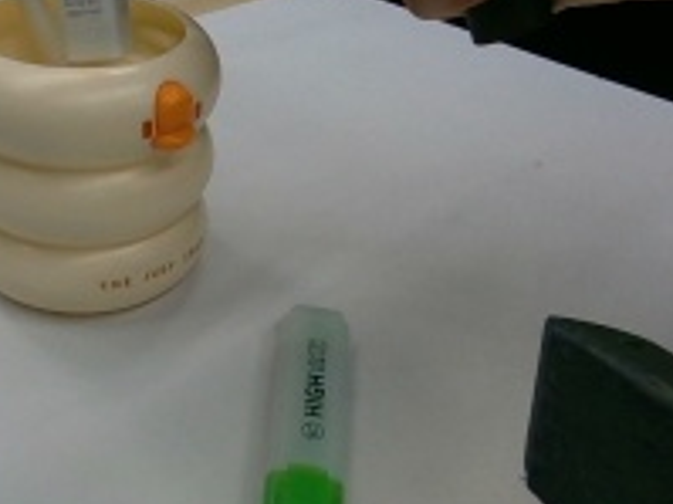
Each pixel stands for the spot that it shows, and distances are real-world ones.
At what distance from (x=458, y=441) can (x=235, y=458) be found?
80 millimetres

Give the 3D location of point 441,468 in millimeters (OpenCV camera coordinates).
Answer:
(35, 73, 253)

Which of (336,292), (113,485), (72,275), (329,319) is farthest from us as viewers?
(336,292)

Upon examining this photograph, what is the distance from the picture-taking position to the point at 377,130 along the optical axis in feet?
1.496

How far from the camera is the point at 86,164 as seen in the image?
0.235 metres

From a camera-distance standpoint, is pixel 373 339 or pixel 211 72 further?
pixel 373 339

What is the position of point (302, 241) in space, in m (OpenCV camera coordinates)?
(-0.017, -0.005, 0.347)

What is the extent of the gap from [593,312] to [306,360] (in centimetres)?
14.6

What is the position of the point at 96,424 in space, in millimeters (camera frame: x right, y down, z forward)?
(-81, 59, 238)

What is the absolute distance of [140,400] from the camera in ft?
0.820

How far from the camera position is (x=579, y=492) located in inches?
3.76

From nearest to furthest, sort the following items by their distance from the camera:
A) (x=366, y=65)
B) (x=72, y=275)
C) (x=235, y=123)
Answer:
(x=72, y=275) < (x=235, y=123) < (x=366, y=65)

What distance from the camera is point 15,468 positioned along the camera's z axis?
21.6 centimetres

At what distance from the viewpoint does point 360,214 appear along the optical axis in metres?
0.376

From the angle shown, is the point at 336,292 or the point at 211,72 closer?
the point at 211,72

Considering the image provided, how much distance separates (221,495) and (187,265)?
0.334 feet

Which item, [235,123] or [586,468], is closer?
[586,468]

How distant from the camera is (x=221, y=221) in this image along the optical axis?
34.9 cm

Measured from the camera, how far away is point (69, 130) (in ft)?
0.740

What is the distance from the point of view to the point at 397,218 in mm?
379

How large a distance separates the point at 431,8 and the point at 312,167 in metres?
0.170

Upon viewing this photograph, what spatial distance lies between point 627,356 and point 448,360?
20.9 cm

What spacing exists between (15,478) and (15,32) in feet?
0.545
